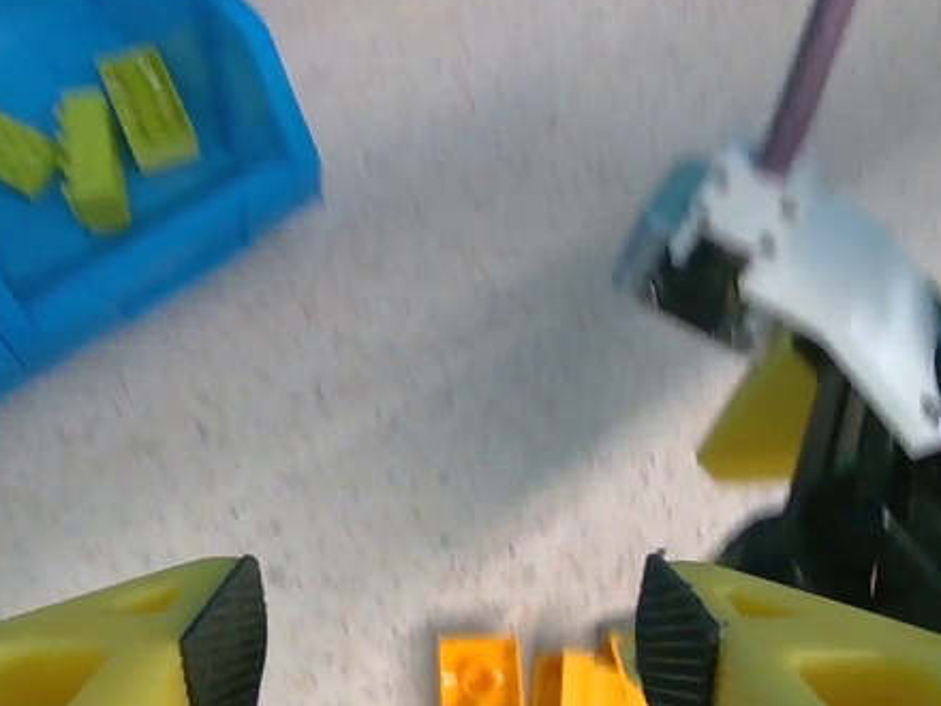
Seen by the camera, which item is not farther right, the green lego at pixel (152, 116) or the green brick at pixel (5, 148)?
the green brick
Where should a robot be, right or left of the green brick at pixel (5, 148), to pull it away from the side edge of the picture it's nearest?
right
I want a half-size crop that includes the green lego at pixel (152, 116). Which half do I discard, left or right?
right
